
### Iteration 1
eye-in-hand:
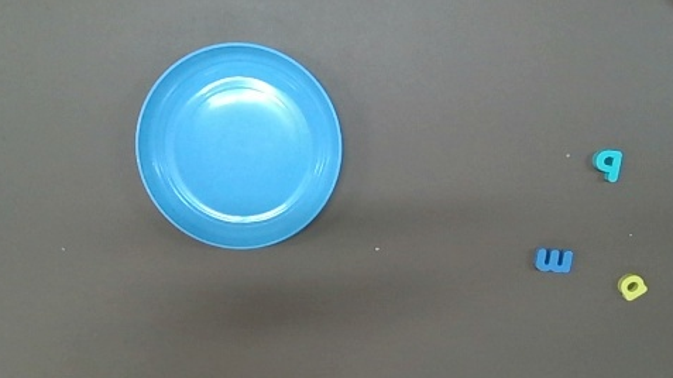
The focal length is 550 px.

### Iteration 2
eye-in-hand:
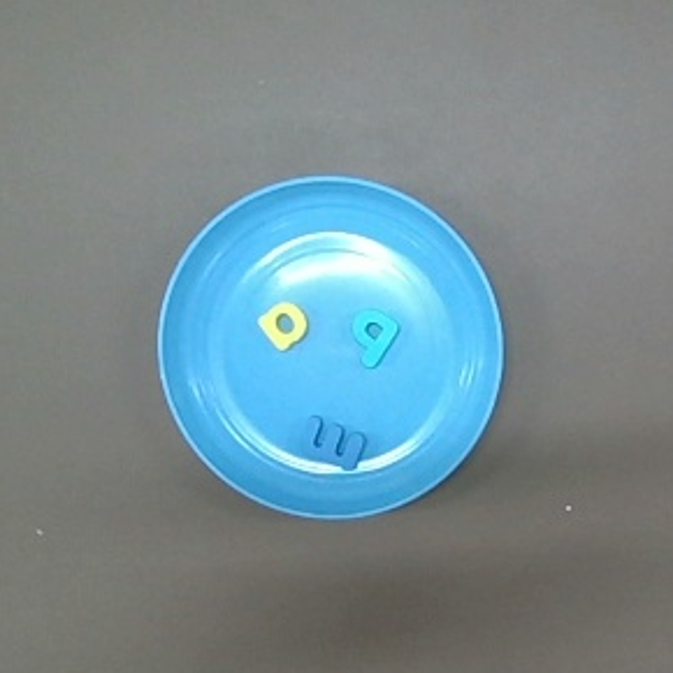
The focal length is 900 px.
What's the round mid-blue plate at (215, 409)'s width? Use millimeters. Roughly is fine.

The round mid-blue plate at (215, 409): about 199 mm.

